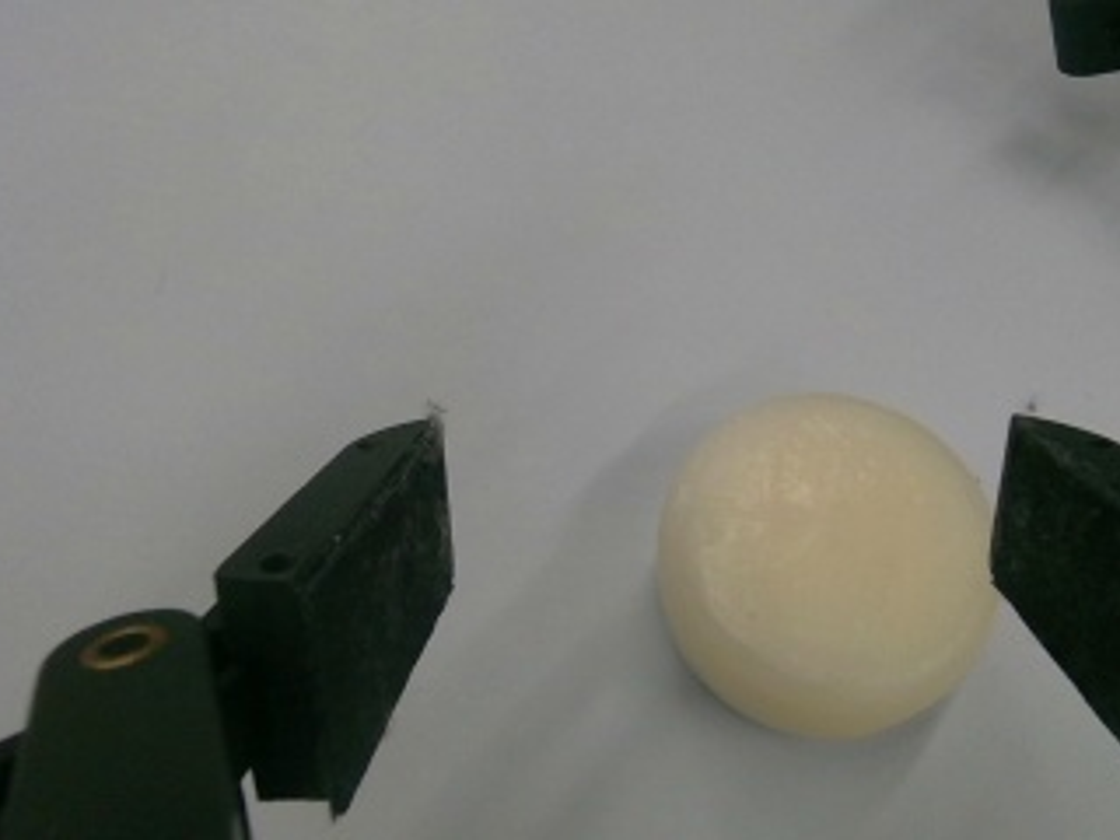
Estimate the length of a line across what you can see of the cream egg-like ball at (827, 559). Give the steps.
Real size ≈ 6.5 cm
Opposite edges: (827, 397), (827, 736)
Size in the image = 736 - 397 = 339 px
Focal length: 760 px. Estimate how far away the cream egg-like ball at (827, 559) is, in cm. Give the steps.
Depth = focal length * real size / size in the image = 760 * 6.5 / 339 = 14.6 cm
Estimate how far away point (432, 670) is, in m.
0.159
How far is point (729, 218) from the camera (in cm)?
22.8
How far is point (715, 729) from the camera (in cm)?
15.5
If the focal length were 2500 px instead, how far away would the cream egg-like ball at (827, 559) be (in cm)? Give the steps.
Depth = focal length * real size / size in the image = 2500 * 6.5 / 339 = 47.9 cm
